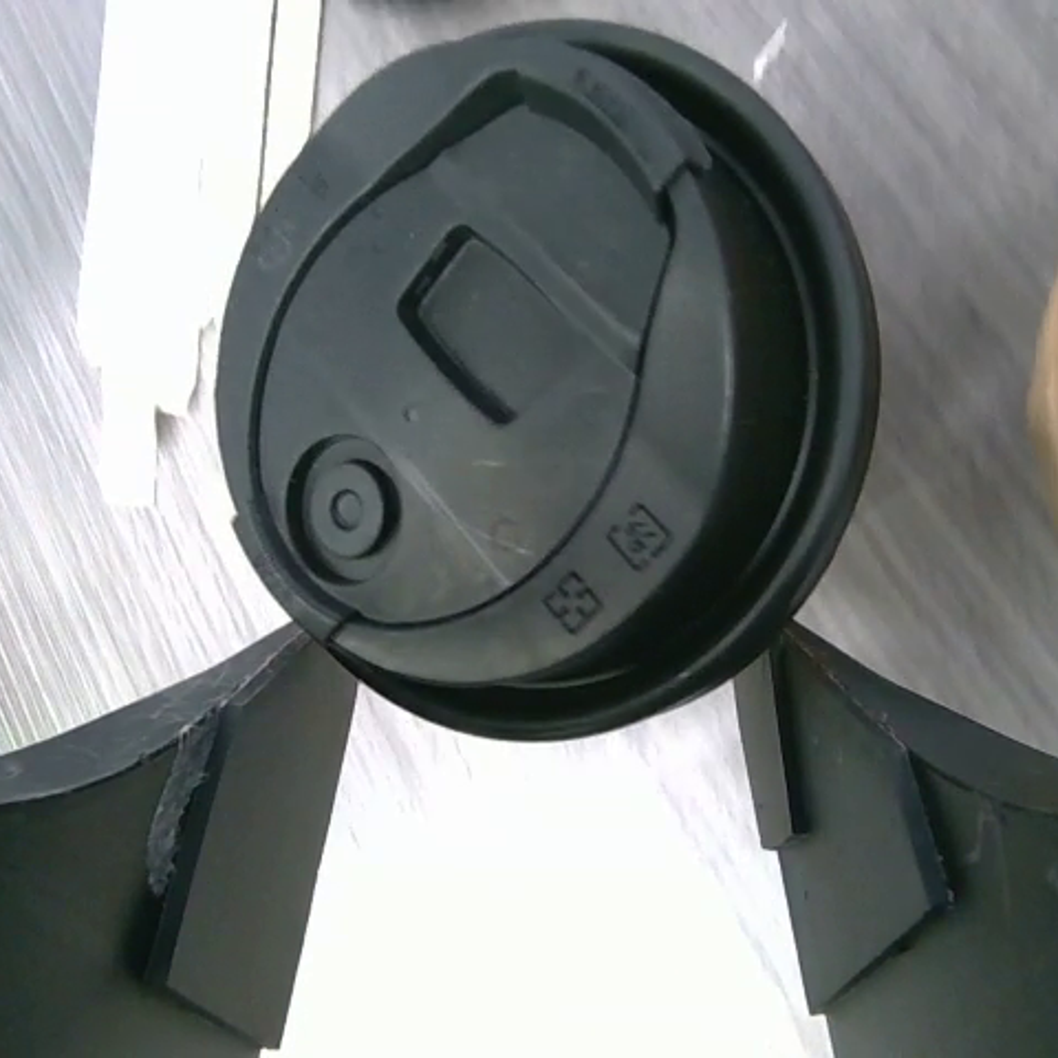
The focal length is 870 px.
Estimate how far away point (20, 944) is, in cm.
6.2
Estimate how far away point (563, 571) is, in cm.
9.1
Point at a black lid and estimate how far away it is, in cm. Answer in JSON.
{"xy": [538, 391], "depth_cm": 9.4}
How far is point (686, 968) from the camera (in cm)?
19.4
